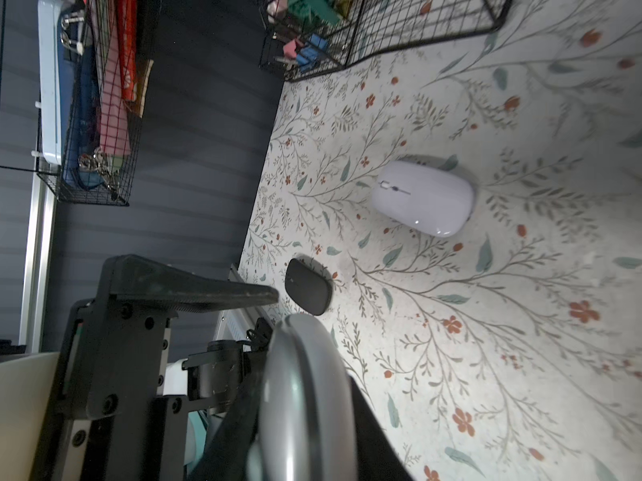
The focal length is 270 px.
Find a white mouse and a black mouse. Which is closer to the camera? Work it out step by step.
White mouse: at (422, 196), depth ≈ 26.0 cm
Black mouse: at (307, 287), depth ≈ 39.7 cm
Compare the depths: 26.0 < 39.7
Answer: white mouse
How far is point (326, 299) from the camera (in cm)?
37.5
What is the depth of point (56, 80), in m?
0.342
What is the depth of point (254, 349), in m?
0.509
